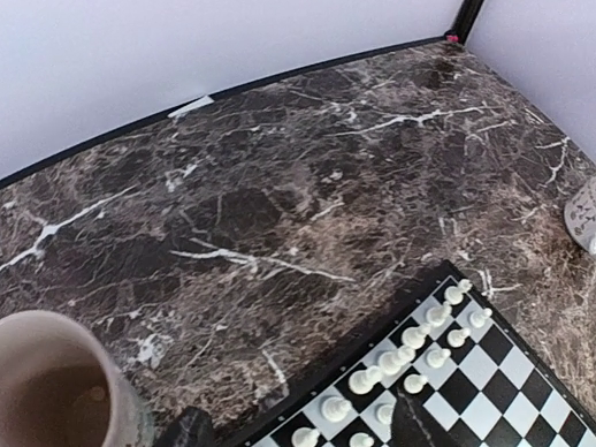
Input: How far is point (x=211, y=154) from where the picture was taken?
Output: 16.6 in
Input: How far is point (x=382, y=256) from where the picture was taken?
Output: 15.1 in
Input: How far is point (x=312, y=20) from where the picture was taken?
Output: 19.7 in
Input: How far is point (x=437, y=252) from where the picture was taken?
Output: 15.5 in
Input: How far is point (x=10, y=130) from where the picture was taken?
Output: 13.6 in
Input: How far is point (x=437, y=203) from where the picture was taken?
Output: 17.0 in
